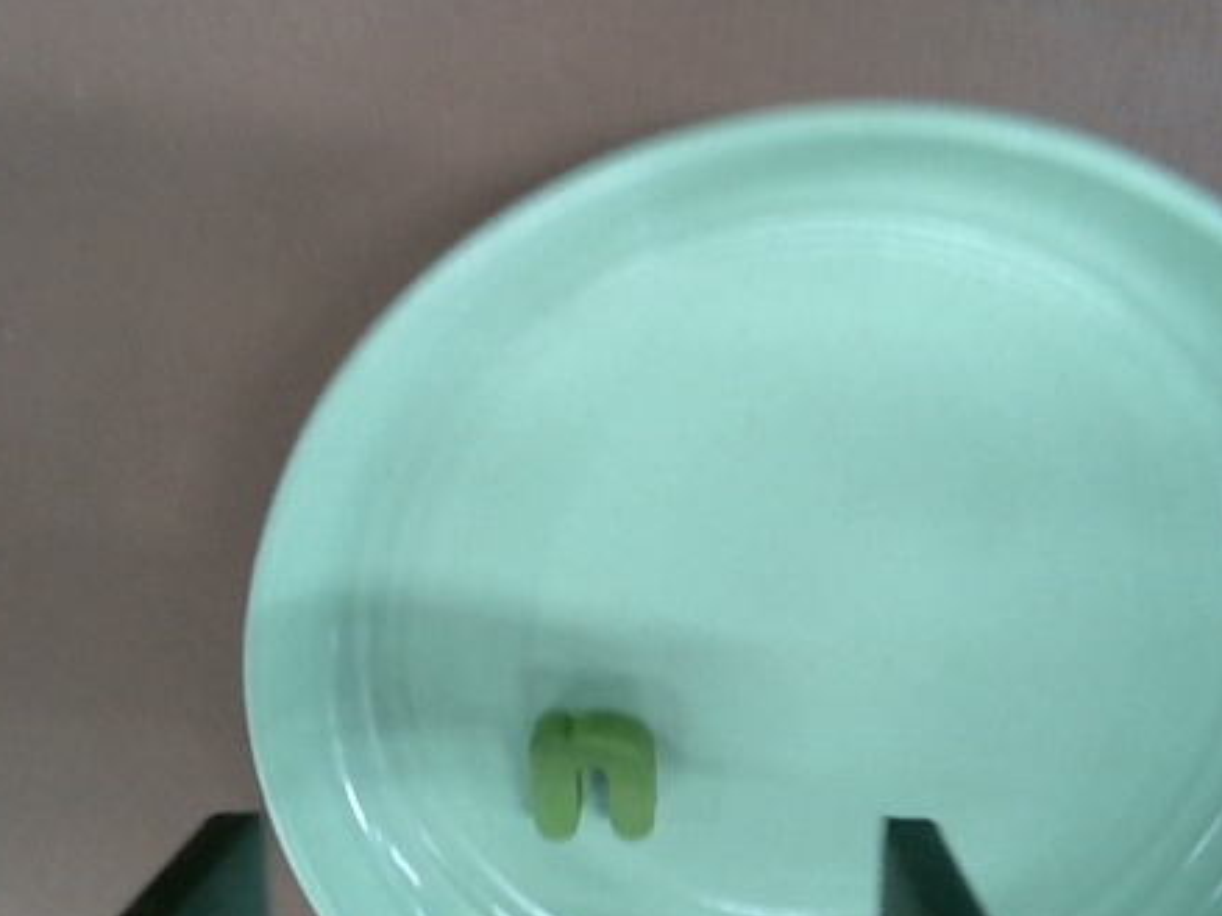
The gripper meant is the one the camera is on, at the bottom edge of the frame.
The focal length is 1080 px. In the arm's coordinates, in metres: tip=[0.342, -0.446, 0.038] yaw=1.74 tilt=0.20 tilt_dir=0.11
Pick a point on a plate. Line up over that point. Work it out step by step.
Plate: pixel (597, 772)
Where the gripper would land: (587, 751)
Offset right in the picture ≈ 0.000 m
Offset up in the picture ≈ -0.009 m
Picture right, in the arm's axes = (cos(yaw), sin(yaw)) = (cos(1.74), sin(1.74)) = (-0.168, 0.986)
Picture up, in the arm's axes = (-sin(yaw), cos(yaw)) = (-0.986, -0.168)
Move = offset right · picture right + offset up · picture up = 0.000 · (-0.168, 0.986) + (-0.009) · (-0.986, -0.168) = (0.009, 0.002) m
New position = tip + move = (0.342, -0.446) + (0.009, 0.002) = (0.351, -0.444) m
Distance to move = √(0.009² + 0.002²) = 0.009 m
Already lined up (within 0.02 m)? 0.009 < 0.02, so yes
